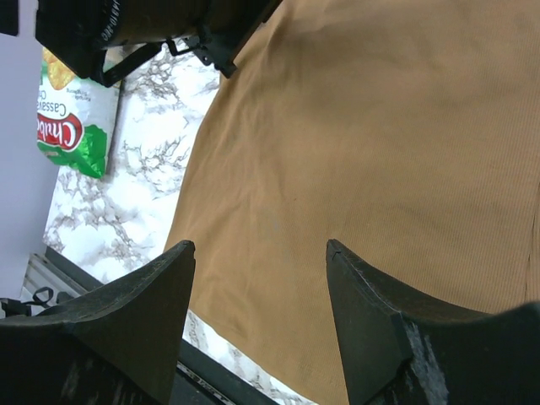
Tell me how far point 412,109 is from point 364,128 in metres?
0.039

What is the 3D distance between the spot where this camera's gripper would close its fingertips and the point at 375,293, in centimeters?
7.1

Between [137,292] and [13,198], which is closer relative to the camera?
[137,292]

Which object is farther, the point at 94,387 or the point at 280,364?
the point at 280,364

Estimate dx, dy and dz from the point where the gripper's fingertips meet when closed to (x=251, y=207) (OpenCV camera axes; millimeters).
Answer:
(-14, -16, 180)

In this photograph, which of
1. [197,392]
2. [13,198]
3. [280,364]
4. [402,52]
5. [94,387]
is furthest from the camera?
[13,198]

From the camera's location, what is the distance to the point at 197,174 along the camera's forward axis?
389 mm

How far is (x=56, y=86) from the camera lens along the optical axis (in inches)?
19.52

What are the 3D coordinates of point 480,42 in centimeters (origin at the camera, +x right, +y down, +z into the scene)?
(14.4, -11.2, 22.6)

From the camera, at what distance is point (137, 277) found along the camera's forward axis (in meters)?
0.101

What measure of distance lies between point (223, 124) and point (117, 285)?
0.987 feet

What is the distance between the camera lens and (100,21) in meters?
0.137

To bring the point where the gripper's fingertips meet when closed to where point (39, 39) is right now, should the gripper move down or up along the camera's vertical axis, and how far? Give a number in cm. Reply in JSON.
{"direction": "up", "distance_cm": 9.2}

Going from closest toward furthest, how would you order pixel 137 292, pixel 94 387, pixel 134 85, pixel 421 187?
pixel 94 387 → pixel 137 292 → pixel 421 187 → pixel 134 85

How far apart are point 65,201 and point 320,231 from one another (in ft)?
1.851

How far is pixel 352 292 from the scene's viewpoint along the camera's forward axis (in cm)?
9.9

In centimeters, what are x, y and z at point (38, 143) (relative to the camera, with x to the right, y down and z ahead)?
(-40.1, -10.5, 56.2)

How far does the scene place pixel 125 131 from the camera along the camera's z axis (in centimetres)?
52.9

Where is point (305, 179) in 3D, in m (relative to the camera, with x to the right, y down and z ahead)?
(0.030, -0.022, 0.296)

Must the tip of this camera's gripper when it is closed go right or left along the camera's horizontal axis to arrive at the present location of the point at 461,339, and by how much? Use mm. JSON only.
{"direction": "right", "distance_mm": 33}

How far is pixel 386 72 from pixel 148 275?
0.805 ft

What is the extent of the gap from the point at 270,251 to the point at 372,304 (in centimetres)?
23.1

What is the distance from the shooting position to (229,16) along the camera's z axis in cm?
20.3

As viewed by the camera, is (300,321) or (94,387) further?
(300,321)

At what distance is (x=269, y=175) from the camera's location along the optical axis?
321mm

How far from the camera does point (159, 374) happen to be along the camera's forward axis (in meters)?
0.101
